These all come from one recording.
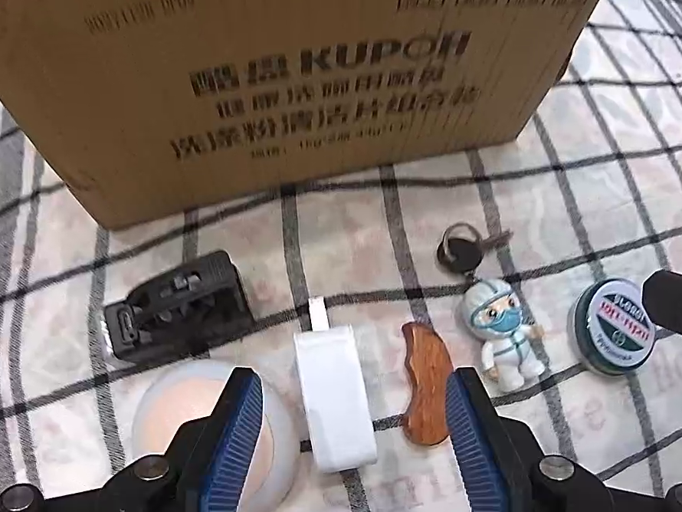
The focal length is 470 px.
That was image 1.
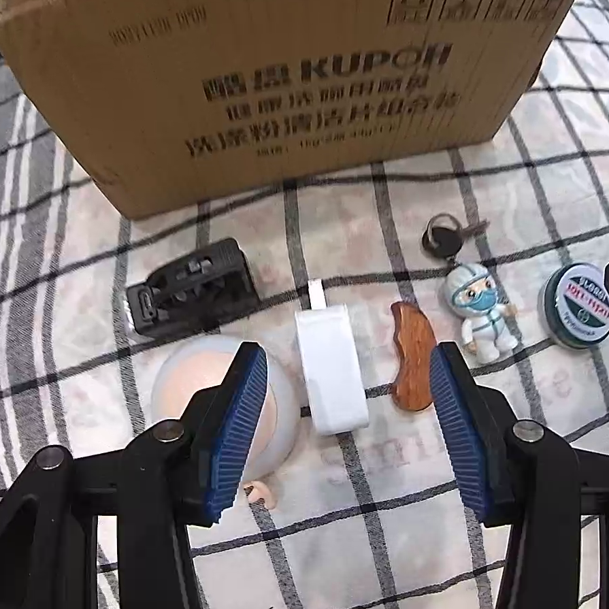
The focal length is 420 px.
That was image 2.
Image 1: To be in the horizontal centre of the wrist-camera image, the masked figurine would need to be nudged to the left.
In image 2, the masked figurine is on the right.
